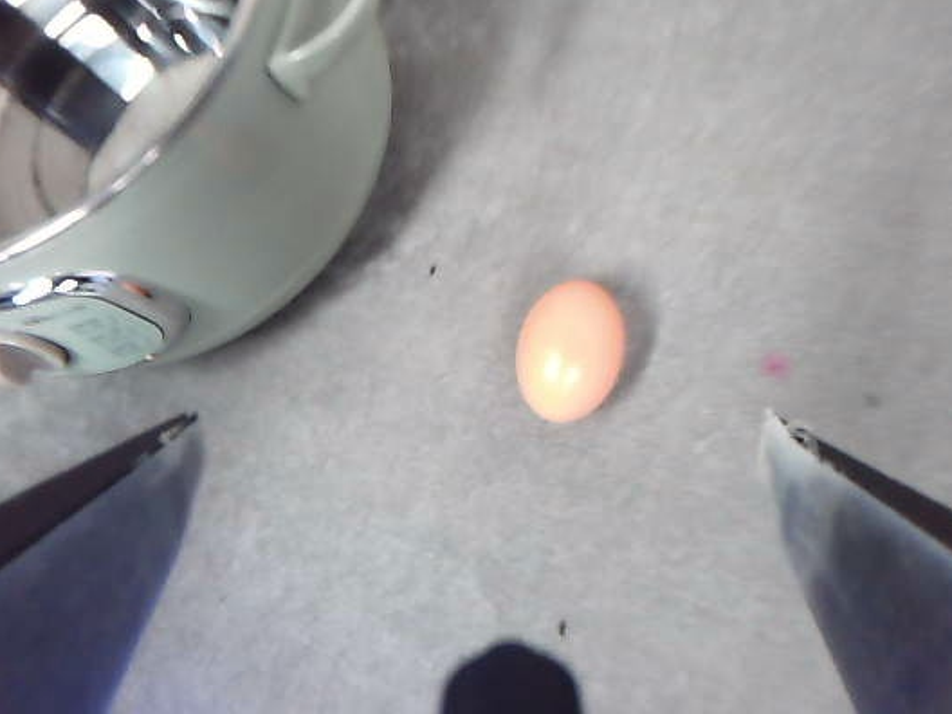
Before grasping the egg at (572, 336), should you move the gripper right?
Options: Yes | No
Yes

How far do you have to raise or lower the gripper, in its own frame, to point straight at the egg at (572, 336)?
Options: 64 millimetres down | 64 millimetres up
64 millimetres down

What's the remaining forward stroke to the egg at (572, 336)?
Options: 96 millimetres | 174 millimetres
174 millimetres

